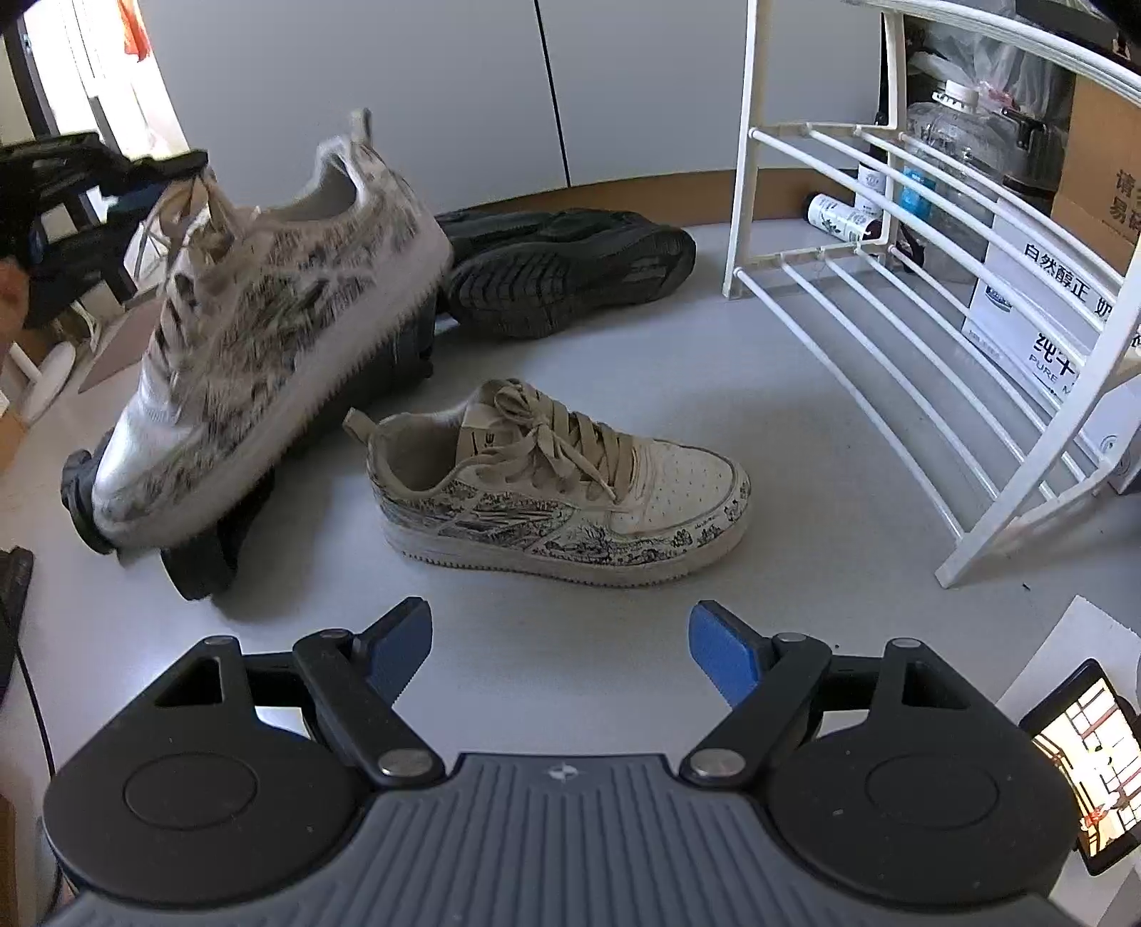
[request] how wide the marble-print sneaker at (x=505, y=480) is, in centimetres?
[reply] About 12.5 cm.
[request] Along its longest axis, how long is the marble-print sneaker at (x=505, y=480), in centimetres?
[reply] About 26.9 cm.
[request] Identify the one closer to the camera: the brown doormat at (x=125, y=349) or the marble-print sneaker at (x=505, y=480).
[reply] The marble-print sneaker.
